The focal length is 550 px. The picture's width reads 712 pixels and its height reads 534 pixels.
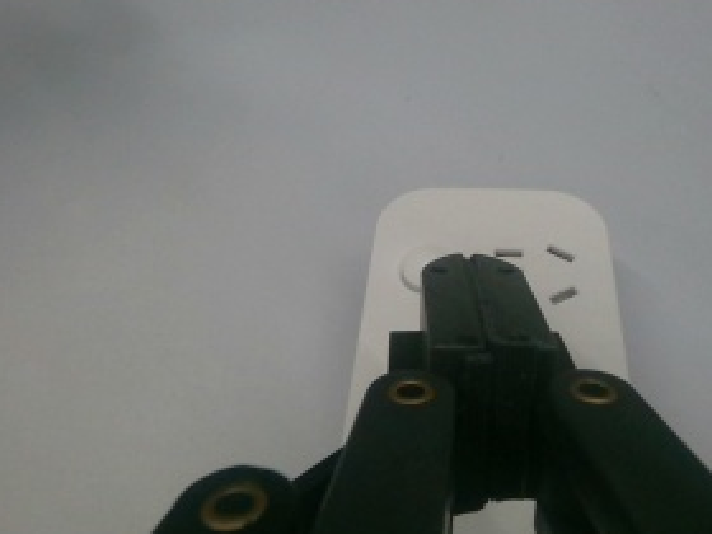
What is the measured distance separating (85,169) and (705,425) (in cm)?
25.8

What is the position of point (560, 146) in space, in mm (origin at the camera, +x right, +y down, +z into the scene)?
(86, -51, 226)

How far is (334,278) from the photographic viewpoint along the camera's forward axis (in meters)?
0.202

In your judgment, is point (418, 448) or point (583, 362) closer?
point (418, 448)

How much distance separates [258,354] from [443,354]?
0.122 meters

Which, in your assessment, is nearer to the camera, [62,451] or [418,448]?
[418,448]

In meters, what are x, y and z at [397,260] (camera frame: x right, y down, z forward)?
(0.013, -0.002, 0.168)

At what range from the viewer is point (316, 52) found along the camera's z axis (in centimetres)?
28.5

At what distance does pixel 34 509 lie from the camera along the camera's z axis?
168 mm

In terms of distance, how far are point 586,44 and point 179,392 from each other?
241mm

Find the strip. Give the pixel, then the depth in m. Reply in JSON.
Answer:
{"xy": [588, 331], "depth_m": 0.142}

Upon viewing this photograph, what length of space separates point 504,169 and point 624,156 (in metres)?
0.050

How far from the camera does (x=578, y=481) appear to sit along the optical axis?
6.0 cm

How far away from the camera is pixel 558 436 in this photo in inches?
2.57

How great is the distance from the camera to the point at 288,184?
0.761 ft

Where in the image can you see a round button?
(415, 268)

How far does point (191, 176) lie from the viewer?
24.2 centimetres

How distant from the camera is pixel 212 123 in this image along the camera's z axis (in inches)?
10.27
